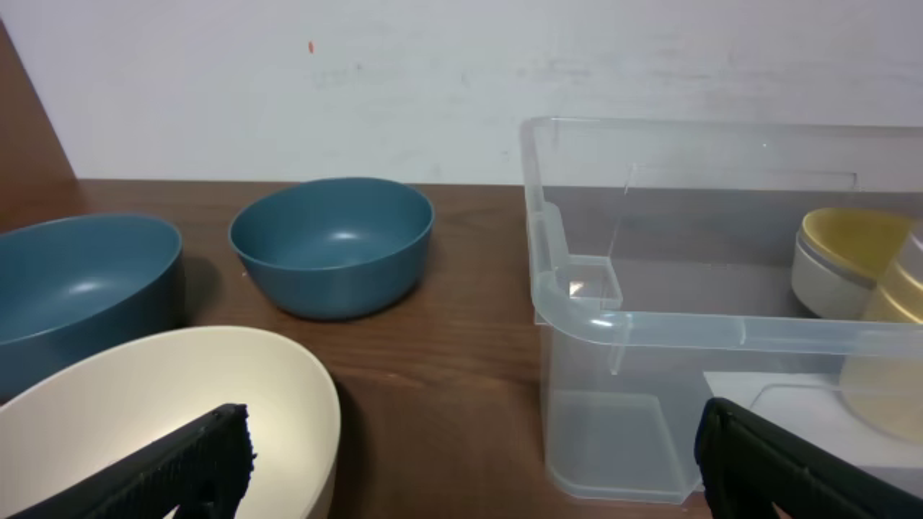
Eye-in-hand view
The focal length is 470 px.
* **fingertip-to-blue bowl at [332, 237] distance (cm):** 40
